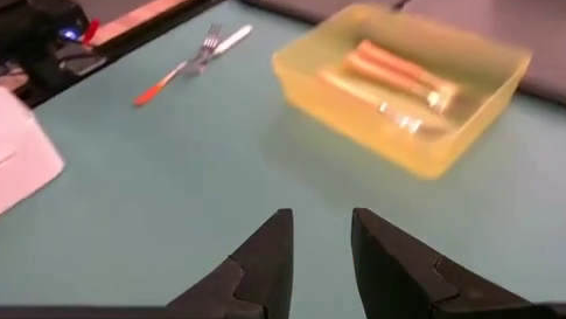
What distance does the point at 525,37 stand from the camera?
6.511ft

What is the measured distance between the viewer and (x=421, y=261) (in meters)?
0.073

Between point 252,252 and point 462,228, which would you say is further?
point 462,228

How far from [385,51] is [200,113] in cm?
28.3

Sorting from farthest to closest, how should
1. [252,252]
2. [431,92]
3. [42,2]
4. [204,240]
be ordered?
1. [42,2]
2. [431,92]
3. [204,240]
4. [252,252]

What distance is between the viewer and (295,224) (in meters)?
0.388

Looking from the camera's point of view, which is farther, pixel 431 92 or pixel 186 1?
pixel 186 1

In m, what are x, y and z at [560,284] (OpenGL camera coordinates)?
(0.232, -0.104, -0.306)

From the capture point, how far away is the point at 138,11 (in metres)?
0.800

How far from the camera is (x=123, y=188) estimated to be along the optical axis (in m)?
0.459

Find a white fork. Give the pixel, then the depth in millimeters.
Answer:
[235,37], 659 millimeters

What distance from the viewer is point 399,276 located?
7.2cm

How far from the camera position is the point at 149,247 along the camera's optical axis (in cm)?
39.6

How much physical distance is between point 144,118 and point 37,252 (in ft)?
0.718

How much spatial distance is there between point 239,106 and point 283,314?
0.472m

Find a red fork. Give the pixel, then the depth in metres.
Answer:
(160, 84), 0.596 metres

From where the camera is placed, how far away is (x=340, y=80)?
53.1cm

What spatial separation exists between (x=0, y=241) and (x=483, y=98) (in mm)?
589

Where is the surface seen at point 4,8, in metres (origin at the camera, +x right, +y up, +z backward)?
(-0.384, 0.207, -0.532)
